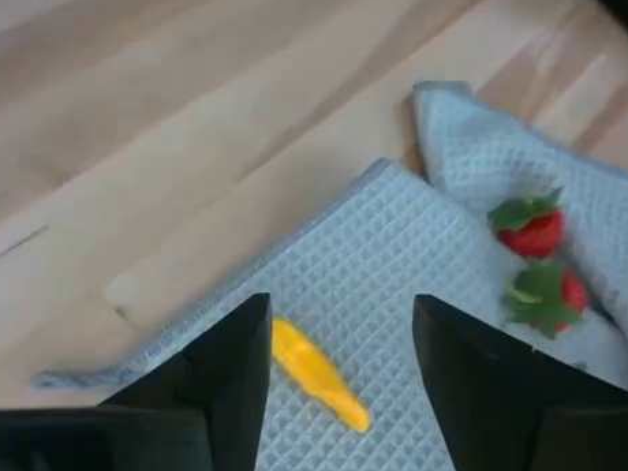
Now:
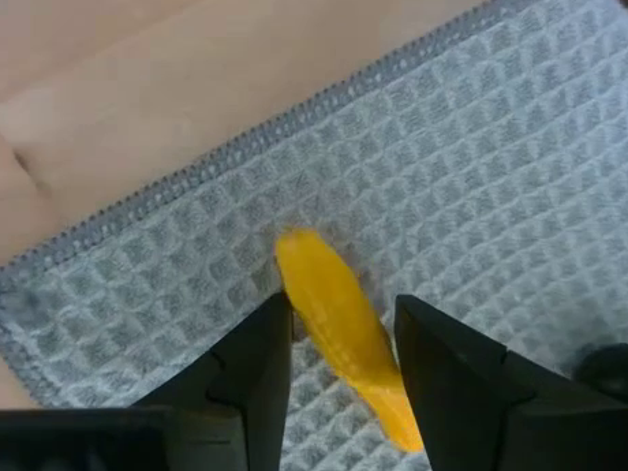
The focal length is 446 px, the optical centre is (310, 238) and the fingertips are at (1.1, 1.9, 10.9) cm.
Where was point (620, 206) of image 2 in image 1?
[446, 273]
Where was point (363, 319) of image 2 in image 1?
[318, 358]
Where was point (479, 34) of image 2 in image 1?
[347, 202]
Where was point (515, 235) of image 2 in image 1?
[395, 299]
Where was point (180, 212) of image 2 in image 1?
[212, 317]
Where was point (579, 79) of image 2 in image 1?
[404, 213]
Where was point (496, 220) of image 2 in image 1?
[382, 294]
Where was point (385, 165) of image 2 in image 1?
[314, 275]
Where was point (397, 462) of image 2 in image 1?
[355, 446]
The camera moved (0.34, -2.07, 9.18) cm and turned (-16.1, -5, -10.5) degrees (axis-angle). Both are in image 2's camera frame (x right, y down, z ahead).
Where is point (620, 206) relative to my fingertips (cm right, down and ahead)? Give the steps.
In image 1: (446, 273)
Lens distortion: small
Without the rotation = (446, 273) rotated by (16.1, 5, 10.5) degrees = (494, 175)
Disparity in x = 494 - 620 = -126 px
Pixels from centre = 494 - 310 = 184 px
Depth = (focal length · move right - pixels from centre · move ahead) / disparity = (446 · 0.34 - 184 · 9.18) / (-126) = (151.64 - 1689.12) / (-126) = -1537.48 / (-126) = 12.2 cm
Right of the camera = (x - centre x) · depth / focal length = (620 - 310) · 12.2 / 446 = 8.5 cm
Down from the camera = (y - centre y) · depth / focal length = (206 - 238) · 12.2 / 446 = -0.9 cm
Offset = (right, down, depth) - fingertips = (8.5, -0.9, 12.2) - (1.1, 1.9, 10.9) = (7.4, -2.8, 1.3) cm
Would the fingertips close on that exact spot? no
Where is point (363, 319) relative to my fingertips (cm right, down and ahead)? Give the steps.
In image 1: (318, 358)
Lens distortion: small
Without the rotation = (318, 358) rotated by (16.1, 5, 10.5) degrees = (346, 234)
Disparity in y = 234 - 319 = -85 px
Pixels from centre = 234 - 238 = -4 px
Depth = (focal length · move down - pixels from centre · move ahead) / disparity = (446 · (-2.07) - (-4) · 9.18) / (-85) = (-923.22 - (-36.72)) / (-85) = -886.5 / (-85) = 10.4 cm
Right of the camera = (x - centre x) · depth / focal length = (363 - 310) · 10.4 / 446 = 1.2 cm
Down from the camera = (y - centre y) · depth / focal length = (319 - 238) · 10.4 / 446 = 1.9 cm
Offset = (right, down, depth) - fingertips = (1.2, 1.9, 10.4) - (1.1, 1.9, 10.9) = (0.1, 0.0, -0.5) cm
Would the fingertips close on that exact spot? yes
